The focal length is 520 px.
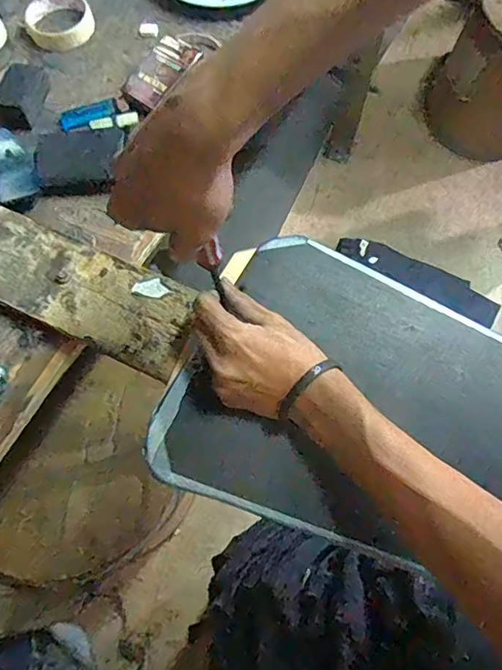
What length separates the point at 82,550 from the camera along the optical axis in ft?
2.906

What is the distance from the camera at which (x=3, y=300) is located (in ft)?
1.638

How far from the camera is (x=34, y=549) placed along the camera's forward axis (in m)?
0.840

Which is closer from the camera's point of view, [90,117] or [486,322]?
[90,117]

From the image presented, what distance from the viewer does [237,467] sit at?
0.441 m

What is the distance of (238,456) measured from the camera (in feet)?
1.456

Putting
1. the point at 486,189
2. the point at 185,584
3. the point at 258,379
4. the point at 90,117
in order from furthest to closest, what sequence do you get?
the point at 486,189 > the point at 185,584 > the point at 90,117 > the point at 258,379

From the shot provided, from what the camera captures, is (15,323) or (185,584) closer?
(15,323)

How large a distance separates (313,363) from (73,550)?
2.195ft

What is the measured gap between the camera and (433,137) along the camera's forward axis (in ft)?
5.380

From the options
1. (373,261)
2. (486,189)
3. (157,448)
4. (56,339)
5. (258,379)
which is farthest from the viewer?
(486,189)

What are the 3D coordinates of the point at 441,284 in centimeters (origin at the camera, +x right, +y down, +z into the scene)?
(54.5, -14.6, 147.5)

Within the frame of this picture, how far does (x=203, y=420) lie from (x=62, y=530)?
1.821ft

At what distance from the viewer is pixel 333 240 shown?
1601 millimetres

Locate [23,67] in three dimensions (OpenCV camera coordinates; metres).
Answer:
(-0.284, -0.333, 0.631)

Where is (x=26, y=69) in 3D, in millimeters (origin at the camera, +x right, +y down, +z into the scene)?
(-280, -331, 632)

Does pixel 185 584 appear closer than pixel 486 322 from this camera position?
Yes

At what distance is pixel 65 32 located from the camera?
65.6 cm

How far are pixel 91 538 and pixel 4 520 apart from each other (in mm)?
149

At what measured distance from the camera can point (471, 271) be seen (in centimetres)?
150.0

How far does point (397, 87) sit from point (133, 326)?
1398 millimetres

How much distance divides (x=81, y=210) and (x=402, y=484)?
43.6cm

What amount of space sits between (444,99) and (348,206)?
43.3cm
